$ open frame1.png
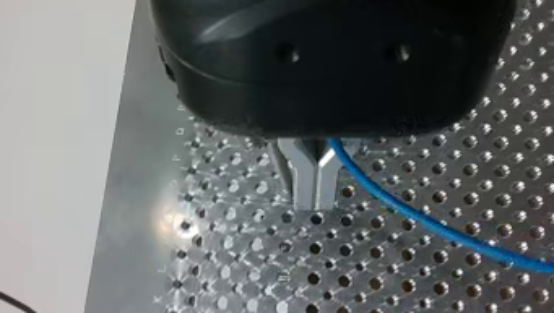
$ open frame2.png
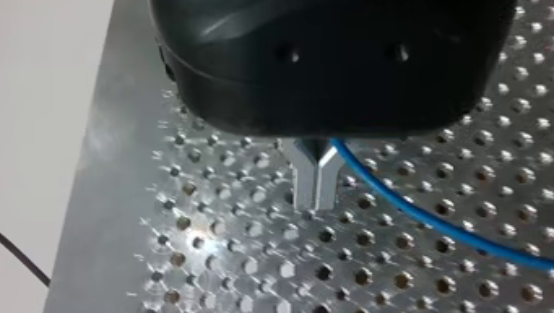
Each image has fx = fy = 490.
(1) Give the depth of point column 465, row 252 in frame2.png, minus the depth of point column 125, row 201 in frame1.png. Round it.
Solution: -4 in
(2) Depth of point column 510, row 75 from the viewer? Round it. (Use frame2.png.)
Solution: Around 11 in
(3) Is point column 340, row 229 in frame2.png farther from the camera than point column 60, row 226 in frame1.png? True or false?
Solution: False
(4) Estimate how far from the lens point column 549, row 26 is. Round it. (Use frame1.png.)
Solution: Around 14 in
